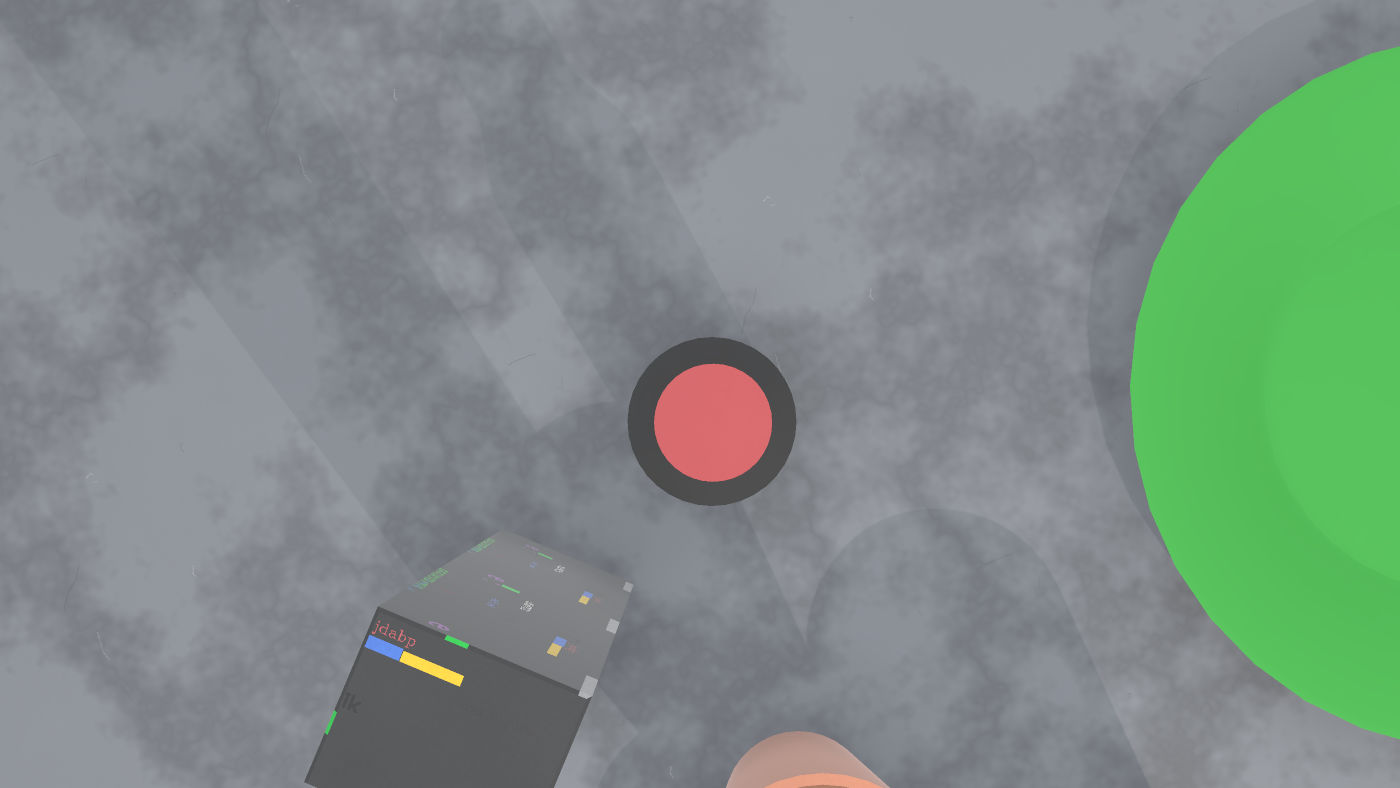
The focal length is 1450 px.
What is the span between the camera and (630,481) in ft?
1.554

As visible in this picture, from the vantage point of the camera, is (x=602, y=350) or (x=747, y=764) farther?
(x=602, y=350)

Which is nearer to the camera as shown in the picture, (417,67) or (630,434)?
(630,434)

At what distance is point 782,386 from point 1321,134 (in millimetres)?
202

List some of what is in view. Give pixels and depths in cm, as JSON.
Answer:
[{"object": "bottle", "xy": [711, 421], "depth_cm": 36.8}]

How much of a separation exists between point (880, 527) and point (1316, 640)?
14.1 centimetres

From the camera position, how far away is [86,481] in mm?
474

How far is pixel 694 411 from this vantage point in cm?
36.8

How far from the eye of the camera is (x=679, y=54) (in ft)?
1.558

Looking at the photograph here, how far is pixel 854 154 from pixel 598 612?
180mm

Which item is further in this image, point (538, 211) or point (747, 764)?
point (538, 211)

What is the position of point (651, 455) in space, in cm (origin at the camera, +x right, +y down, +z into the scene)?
(-1.3, 1.7, 39.1)

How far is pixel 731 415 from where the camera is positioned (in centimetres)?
36.8

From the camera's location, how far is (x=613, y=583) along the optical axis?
45.4 cm

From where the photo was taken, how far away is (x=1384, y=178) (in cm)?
46.7

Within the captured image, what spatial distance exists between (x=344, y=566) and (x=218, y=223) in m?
0.120

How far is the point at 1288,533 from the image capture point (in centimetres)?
46.6

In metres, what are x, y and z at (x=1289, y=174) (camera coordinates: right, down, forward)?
(0.188, -0.070, 0.461)
